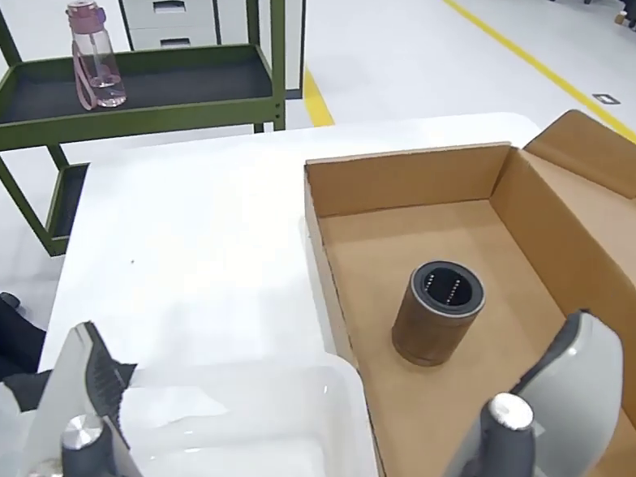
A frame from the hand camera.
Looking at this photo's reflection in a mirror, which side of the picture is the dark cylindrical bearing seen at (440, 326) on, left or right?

left

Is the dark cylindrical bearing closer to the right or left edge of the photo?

right

